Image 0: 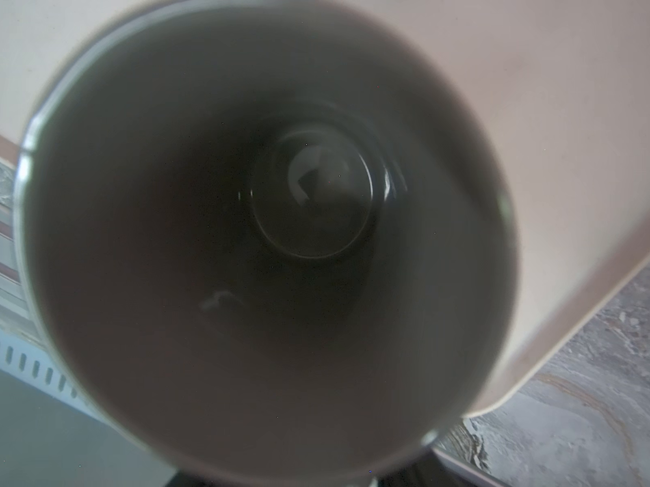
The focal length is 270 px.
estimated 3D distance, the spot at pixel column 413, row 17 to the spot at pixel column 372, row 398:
5.8 inches.
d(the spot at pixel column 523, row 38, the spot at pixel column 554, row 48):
0.6 inches.
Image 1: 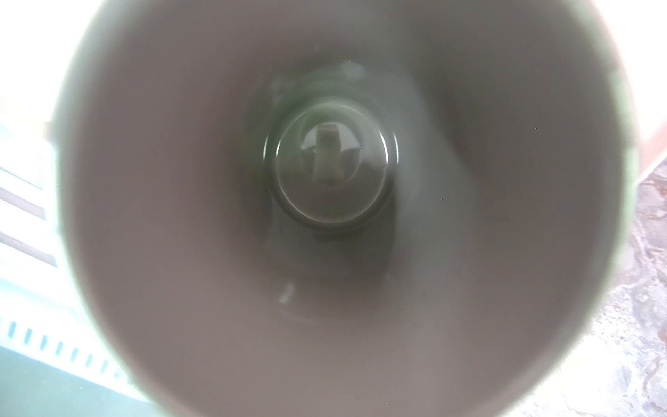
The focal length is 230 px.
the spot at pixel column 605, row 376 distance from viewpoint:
8.3 inches.
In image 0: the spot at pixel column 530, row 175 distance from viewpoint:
5.6 inches.
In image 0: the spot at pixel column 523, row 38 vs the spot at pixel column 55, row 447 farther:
The spot at pixel column 55, row 447.
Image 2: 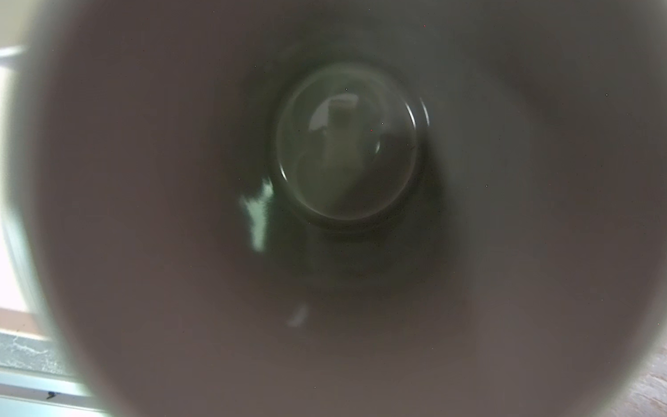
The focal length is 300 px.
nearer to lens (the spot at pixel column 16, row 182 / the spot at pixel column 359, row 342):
The spot at pixel column 16, row 182.
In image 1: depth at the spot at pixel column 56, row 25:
4.8 inches.
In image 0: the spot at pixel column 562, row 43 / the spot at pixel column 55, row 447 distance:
16.9 inches.
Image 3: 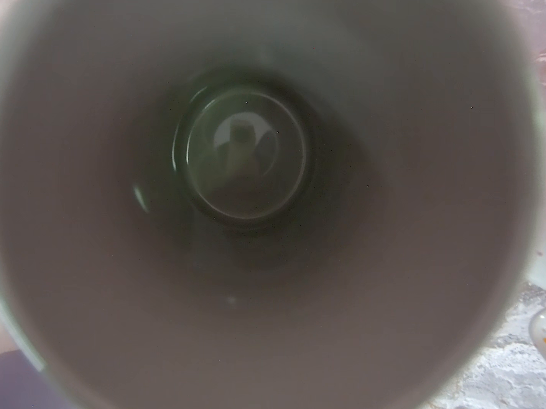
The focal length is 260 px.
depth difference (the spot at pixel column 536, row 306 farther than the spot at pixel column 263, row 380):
6.1 inches.
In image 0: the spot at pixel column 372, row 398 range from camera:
2.7 inches.
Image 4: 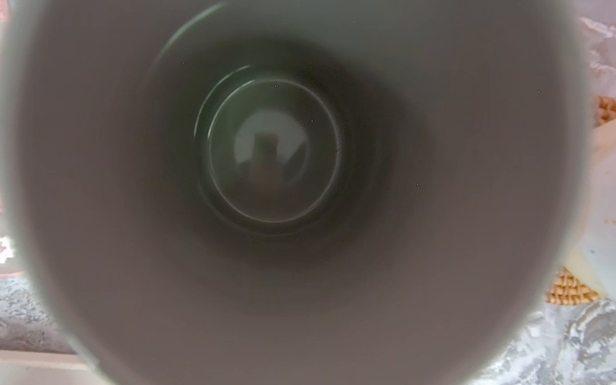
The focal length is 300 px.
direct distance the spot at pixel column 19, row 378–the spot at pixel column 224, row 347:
6.9 inches.
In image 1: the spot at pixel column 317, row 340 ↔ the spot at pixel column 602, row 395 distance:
12.3 inches.
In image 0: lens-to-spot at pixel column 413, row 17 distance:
4.9 inches.
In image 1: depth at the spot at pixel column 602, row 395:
8.5 inches.
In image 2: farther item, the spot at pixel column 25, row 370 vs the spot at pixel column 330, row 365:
The spot at pixel column 25, row 370.
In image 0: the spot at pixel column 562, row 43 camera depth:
5.0 inches.
